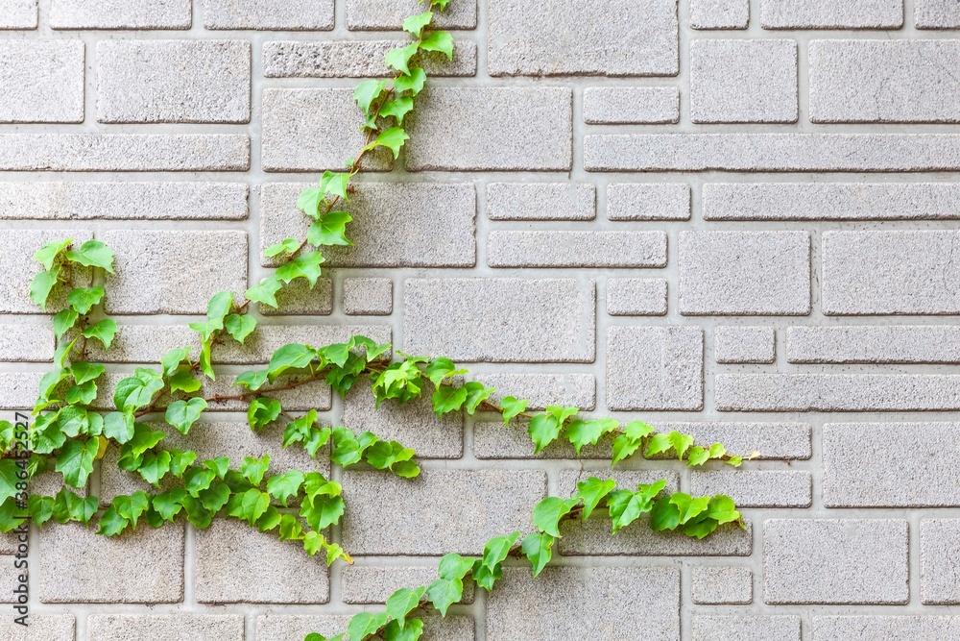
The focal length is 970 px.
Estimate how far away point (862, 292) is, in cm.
132.0
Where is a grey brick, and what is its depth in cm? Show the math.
Pixel: (385, 223)
Endpoints: (260, 219), (473, 227)
Apparent size = sqrt((473 - 260)**2 + (227 - 219)**2) = 213 px
Physical size ~ 29.0 cm
Depth = focal length * physical size / apparent size = 970 * 29.0 / 213 = 132.1 cm
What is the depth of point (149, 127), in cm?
132.9
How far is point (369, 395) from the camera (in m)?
1.33
